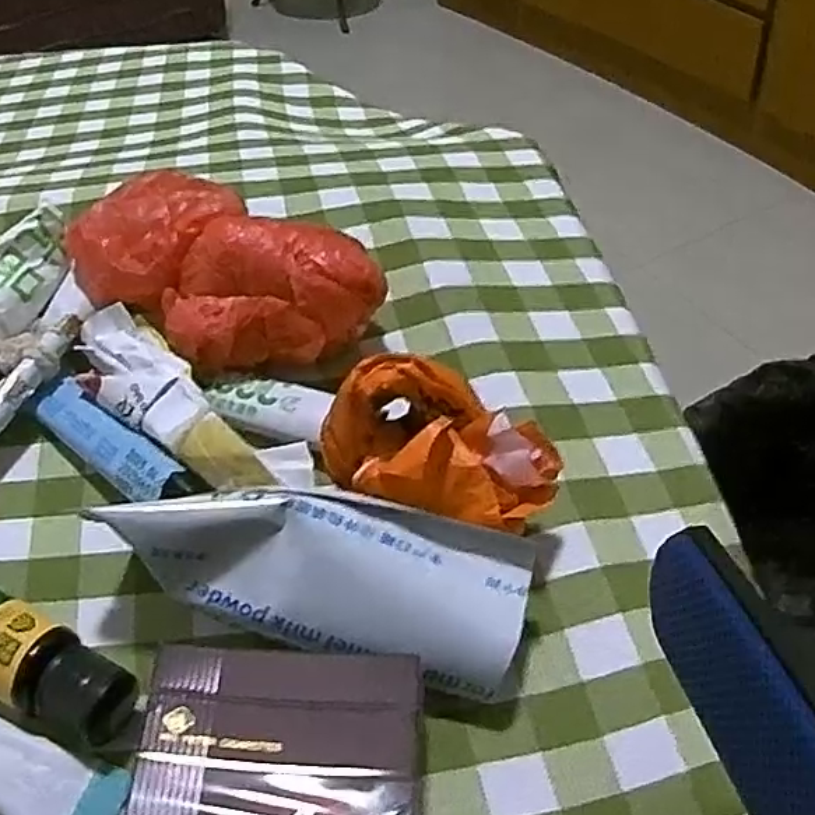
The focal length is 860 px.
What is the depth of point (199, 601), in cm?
18.6
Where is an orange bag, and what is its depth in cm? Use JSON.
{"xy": [410, 432], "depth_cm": 20.7}
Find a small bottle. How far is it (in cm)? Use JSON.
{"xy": [28, 660], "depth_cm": 16.7}
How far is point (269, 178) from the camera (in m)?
0.354
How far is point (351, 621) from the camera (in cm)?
17.4
